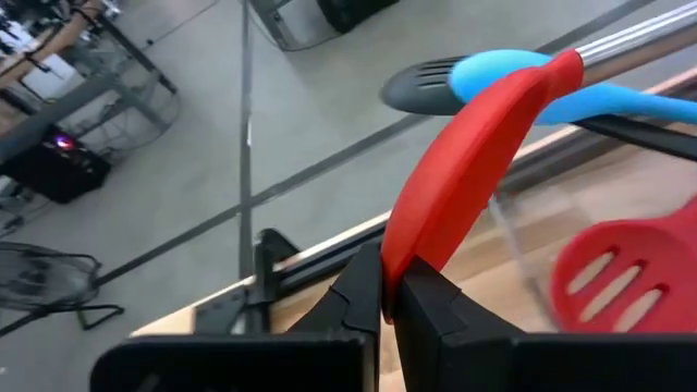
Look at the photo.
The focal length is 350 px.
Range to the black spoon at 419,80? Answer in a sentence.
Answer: The distance between the lens and the black spoon at 419,80 is 0.8 ft.
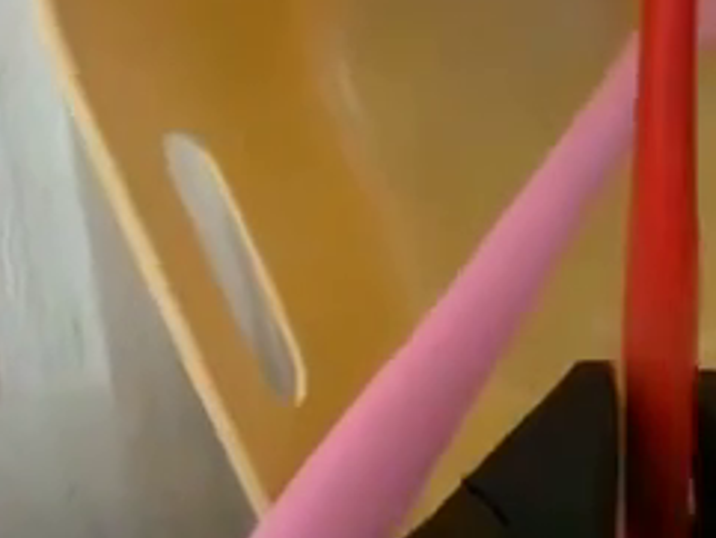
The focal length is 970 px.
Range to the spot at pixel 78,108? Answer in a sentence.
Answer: The distance between the lens and the spot at pixel 78,108 is 0.5 ft.
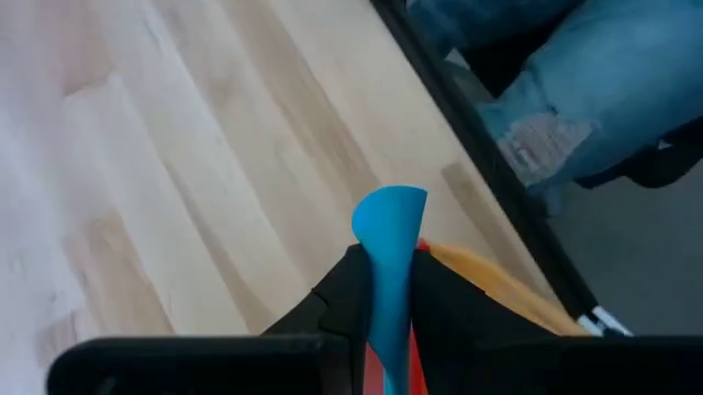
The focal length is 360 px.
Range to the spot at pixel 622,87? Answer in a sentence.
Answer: The distance between the lens and the spot at pixel 622,87 is 1.3 ft.
